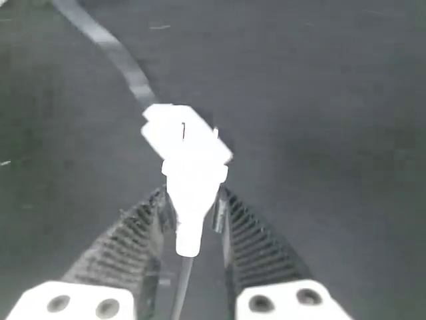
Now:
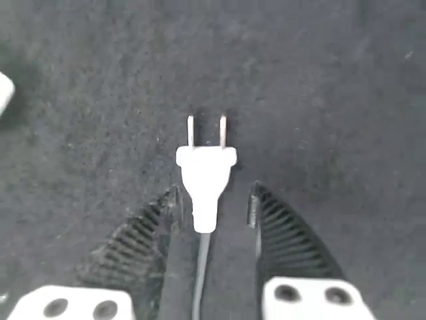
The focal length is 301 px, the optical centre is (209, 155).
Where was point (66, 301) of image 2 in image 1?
on the gripper
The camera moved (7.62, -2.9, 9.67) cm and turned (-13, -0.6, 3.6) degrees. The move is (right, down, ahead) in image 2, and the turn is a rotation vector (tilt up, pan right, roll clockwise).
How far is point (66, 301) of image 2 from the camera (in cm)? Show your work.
Same point in image 1: it moves with the camera, so can't triangulate
Depth by eye ≈ 7.4 cm
